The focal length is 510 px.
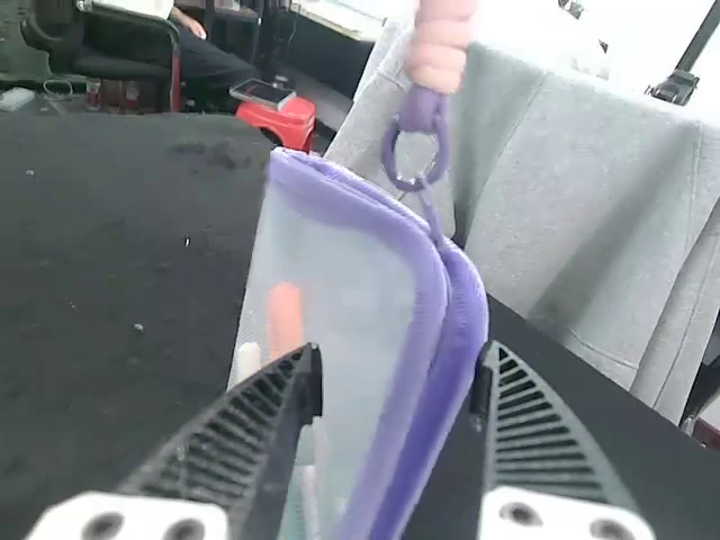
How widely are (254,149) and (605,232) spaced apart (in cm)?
44.0

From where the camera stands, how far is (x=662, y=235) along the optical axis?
0.535 metres

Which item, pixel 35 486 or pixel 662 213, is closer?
pixel 35 486

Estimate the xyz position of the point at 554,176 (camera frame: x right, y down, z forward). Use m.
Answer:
(0.224, -0.098, 0.573)

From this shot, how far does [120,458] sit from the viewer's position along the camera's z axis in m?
0.303

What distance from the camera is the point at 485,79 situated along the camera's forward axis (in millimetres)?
611

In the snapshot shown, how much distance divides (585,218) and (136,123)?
554 millimetres

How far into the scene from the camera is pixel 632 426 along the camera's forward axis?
44.6 centimetres

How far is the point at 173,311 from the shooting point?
0.409 meters

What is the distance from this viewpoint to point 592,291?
567 mm

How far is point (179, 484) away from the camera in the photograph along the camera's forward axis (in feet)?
0.292

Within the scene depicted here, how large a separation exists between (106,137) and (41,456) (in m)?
0.420

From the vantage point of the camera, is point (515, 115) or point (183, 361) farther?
point (515, 115)

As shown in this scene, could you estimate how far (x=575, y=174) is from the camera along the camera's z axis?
0.565 m

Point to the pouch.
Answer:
(350, 326)

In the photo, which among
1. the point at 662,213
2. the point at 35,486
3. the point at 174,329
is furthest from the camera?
the point at 662,213

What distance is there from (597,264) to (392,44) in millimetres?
375

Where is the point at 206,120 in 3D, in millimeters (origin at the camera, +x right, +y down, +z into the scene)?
(-206, -199, 714)
